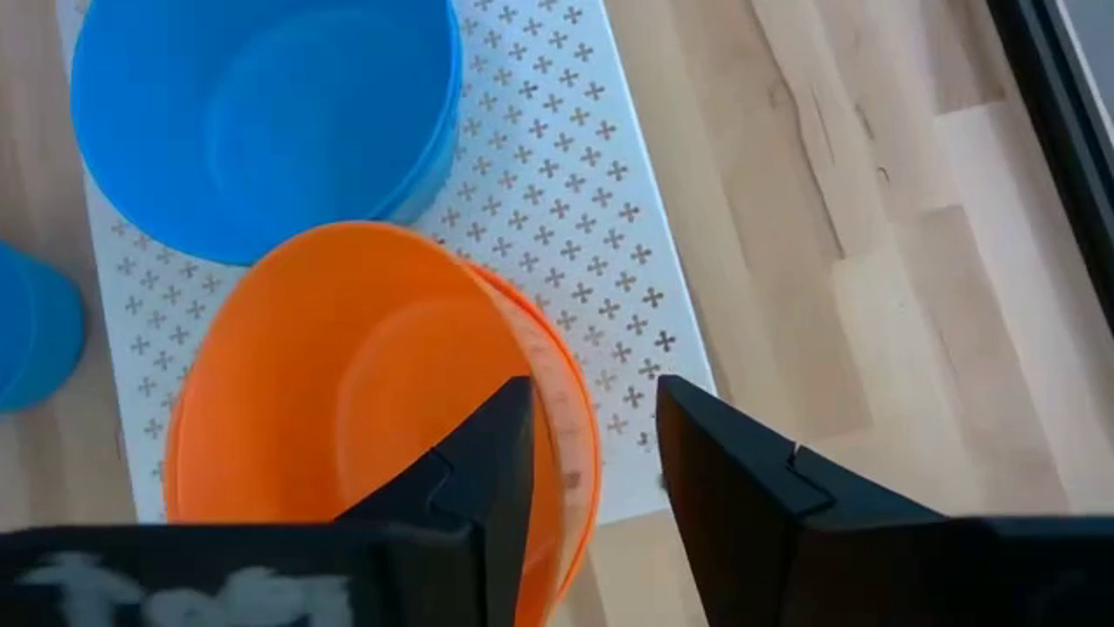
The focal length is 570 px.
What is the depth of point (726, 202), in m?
0.339
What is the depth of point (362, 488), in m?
0.188
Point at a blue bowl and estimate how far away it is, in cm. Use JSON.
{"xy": [265, 107], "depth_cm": 21.0}
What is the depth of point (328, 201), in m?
0.202
